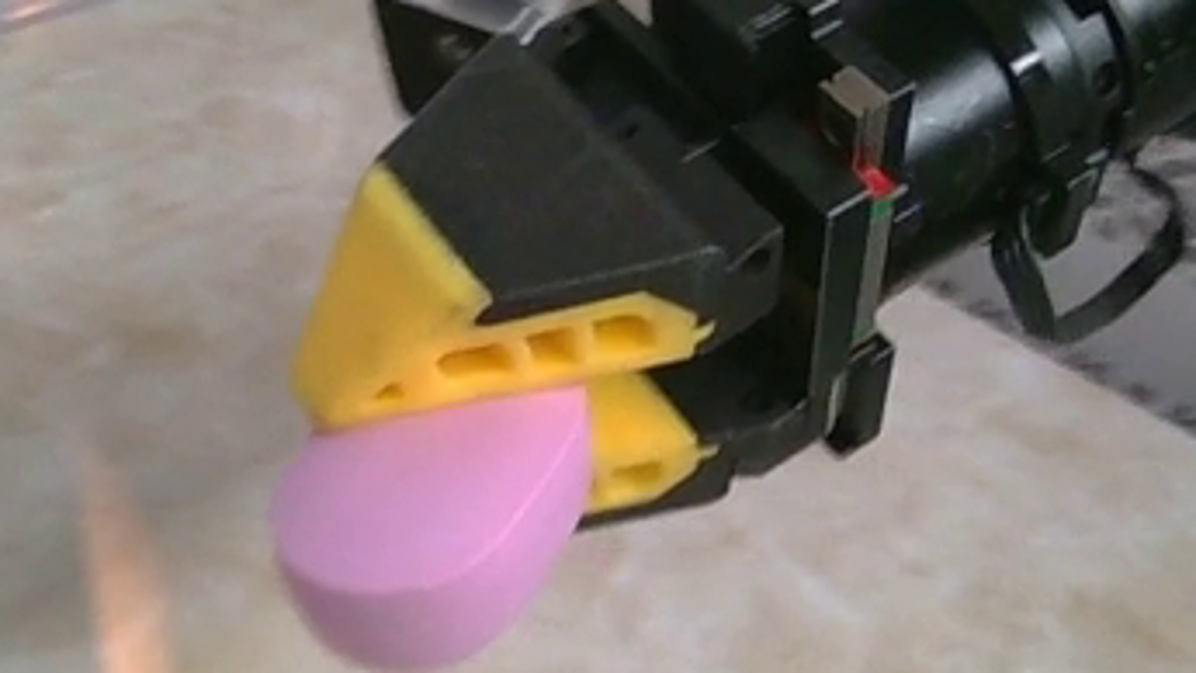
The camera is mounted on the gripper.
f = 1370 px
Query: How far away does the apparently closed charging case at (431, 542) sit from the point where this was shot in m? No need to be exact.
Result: 0.20m.
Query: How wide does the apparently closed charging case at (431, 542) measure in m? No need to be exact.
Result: 0.05m.
